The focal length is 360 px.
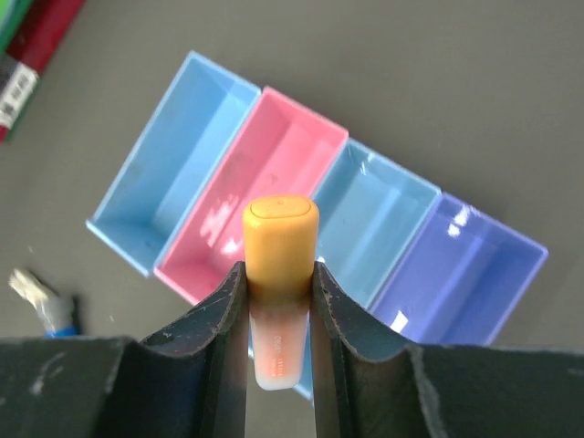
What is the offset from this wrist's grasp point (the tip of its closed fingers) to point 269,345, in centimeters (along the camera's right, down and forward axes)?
(-0.6, 3.3, 0.5)

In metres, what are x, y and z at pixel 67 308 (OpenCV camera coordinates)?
(-0.232, 0.090, 0.367)

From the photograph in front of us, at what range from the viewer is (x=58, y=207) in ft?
1.29

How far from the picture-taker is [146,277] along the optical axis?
364 millimetres

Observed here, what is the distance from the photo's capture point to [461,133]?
30.3cm

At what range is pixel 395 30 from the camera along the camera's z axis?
0.32m

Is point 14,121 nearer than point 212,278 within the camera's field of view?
No

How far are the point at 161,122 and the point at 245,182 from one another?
86 millimetres

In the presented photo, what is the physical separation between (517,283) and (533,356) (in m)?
0.23

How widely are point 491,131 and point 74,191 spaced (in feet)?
1.38

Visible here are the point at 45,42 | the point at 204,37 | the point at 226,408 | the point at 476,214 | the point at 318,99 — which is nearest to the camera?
the point at 226,408

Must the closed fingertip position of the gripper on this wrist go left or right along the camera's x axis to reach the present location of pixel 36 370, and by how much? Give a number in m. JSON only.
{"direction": "left", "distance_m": 0.020}

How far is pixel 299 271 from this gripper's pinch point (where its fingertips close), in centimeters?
2.3

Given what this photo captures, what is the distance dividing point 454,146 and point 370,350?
28.3 centimetres

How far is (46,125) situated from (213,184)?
10.53 inches

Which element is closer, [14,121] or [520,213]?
[520,213]

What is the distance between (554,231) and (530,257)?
7.6cm

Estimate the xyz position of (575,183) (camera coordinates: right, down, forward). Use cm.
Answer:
(22.6, -3.0, 28.1)

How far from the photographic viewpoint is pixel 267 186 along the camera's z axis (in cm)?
33.6

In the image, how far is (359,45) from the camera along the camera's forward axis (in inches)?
12.91

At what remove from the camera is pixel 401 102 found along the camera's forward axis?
31.6 centimetres

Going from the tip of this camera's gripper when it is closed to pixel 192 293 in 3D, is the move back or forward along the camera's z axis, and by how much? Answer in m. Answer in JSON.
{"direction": "forward", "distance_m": 0.127}

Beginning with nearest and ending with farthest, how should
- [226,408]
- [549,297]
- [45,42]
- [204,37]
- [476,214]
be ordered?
1. [226,408]
2. [476,214]
3. [549,297]
4. [204,37]
5. [45,42]

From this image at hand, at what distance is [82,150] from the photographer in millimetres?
392

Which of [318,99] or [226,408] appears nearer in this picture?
[226,408]

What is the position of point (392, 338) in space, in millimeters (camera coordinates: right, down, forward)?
(21, 25, 75)

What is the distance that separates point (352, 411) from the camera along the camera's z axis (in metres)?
0.06
